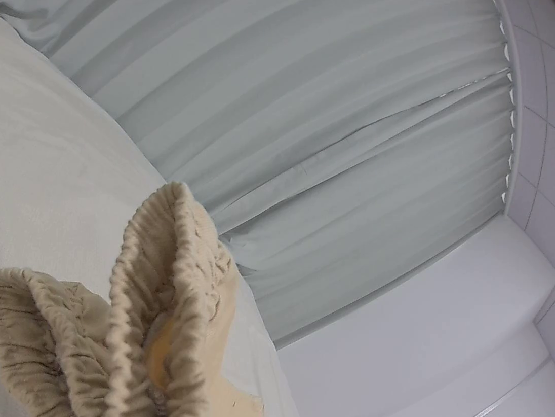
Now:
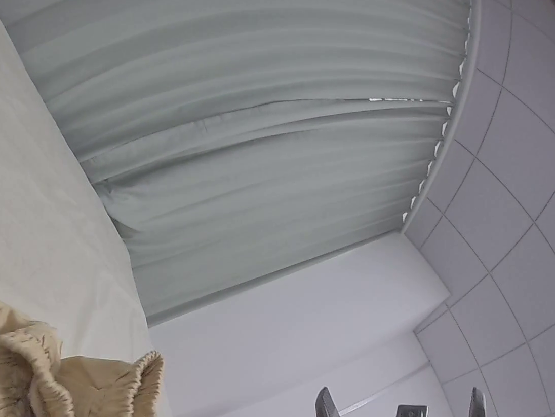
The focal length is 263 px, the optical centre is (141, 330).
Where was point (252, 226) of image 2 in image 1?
[362, 244]
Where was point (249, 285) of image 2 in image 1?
[366, 299]
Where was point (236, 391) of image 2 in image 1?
[362, 409]
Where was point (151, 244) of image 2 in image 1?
[270, 278]
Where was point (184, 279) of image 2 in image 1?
[303, 304]
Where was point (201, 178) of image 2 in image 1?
[308, 213]
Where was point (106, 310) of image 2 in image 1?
[260, 363]
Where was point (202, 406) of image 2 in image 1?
out of view
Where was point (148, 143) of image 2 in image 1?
[257, 195]
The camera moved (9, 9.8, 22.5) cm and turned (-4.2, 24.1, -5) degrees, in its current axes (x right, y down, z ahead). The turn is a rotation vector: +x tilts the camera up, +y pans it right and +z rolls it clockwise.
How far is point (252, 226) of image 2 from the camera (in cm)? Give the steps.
Match in image 1: (362, 244)
Lens distortion: too large to triangulate
Depth by eye ≈ 149.7 cm
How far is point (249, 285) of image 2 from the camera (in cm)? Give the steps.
Match in image 1: (366, 299)
Lens distortion: too large to triangulate
Depth by eye ≈ 198.8 cm
